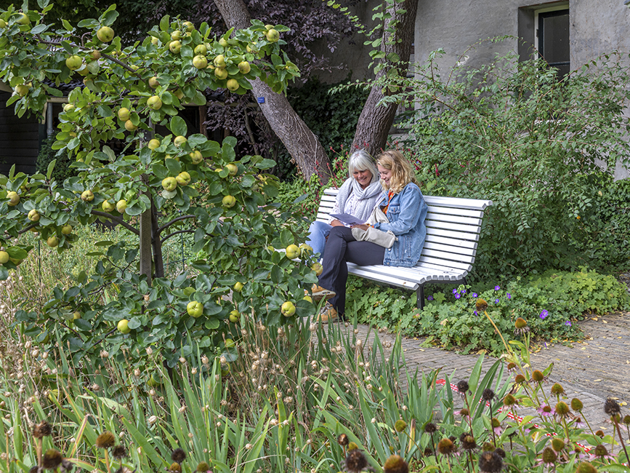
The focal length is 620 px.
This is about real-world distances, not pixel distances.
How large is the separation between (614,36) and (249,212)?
8415 mm

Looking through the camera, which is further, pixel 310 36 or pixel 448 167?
pixel 310 36

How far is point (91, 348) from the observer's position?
254 cm

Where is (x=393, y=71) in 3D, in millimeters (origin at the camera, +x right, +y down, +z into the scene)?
(851, -1785, 6709)

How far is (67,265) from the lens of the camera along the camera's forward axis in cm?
509

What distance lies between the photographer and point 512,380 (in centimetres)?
272

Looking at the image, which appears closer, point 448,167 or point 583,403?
point 583,403

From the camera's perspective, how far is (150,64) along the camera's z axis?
2386mm

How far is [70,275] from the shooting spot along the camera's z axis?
3.84 meters

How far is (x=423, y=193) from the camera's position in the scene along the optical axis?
607 cm

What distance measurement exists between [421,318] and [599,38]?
21.4 feet

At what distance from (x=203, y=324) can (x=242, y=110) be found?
10.3 meters

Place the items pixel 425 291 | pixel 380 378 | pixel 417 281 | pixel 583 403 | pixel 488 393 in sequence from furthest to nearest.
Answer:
pixel 425 291 > pixel 417 281 > pixel 583 403 > pixel 380 378 > pixel 488 393

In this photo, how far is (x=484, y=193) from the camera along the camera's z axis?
548cm

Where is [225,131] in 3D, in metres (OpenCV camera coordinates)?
(-1.97, -2.32, 13.67)

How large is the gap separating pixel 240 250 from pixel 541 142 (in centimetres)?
370

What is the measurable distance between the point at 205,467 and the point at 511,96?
17.5ft

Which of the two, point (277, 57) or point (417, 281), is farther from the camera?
point (417, 281)

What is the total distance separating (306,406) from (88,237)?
509 centimetres

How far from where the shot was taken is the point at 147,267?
2.73 meters

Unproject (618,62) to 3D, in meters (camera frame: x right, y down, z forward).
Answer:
(2.73, -1.56, 5.56)

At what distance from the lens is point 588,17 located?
909 centimetres

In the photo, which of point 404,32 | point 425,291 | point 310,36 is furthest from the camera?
point 310,36
